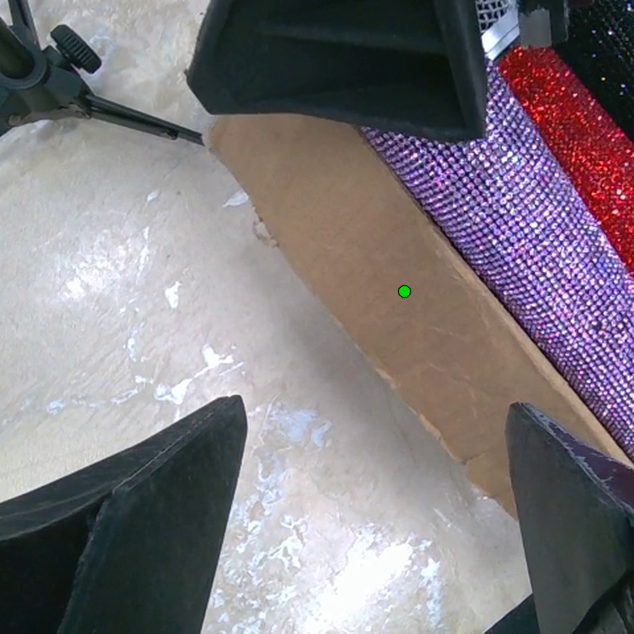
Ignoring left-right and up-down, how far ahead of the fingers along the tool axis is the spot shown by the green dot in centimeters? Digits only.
5.3
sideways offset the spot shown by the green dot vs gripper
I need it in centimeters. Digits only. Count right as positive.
0.8
